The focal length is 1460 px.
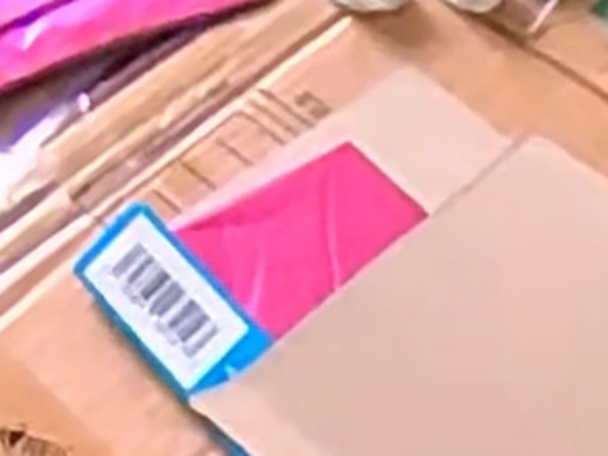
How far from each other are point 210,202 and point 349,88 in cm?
7.3

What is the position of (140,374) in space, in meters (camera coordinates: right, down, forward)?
(-0.048, 0.043, 0.434)

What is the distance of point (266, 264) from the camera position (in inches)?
17.31

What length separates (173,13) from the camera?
528 mm

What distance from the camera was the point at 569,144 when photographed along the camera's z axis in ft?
1.656

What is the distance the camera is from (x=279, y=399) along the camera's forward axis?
410 millimetres

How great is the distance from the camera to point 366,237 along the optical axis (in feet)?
1.491

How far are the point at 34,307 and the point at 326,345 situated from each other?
9.2 centimetres

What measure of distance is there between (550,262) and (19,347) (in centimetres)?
16.6

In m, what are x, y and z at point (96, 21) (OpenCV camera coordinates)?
(-0.074, -0.074, 0.518)

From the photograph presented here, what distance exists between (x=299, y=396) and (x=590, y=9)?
21.5 cm

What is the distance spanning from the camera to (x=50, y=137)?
48.7 cm

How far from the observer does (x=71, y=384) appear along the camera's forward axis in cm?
43.1

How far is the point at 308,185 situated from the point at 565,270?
0.277ft

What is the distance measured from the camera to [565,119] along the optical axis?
513 mm

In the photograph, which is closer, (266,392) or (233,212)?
(266,392)

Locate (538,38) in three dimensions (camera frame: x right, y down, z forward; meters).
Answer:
(0.085, -0.069, 0.536)

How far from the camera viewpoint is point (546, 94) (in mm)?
522

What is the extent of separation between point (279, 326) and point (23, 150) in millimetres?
115
